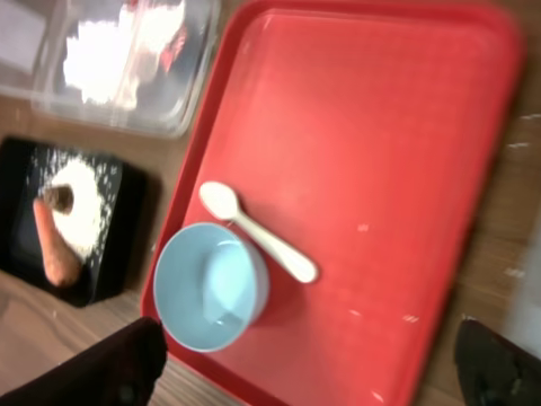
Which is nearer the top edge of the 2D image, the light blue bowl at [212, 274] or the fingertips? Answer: The light blue bowl at [212, 274] is nearer the top of the 2D image than the fingertips.
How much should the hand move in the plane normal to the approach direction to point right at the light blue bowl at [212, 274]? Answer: You'd move 0.104 m left and 0.162 m down.
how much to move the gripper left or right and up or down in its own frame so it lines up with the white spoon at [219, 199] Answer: Move the gripper 0.096 m left and 0.088 m down.
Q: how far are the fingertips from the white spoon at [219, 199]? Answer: Distance is 0.314 m.
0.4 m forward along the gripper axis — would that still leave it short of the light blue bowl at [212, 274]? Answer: No
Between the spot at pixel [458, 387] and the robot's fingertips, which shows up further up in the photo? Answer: In the photo, the robot's fingertips appear further up.
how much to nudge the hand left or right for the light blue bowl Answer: Around 0.104 m left.
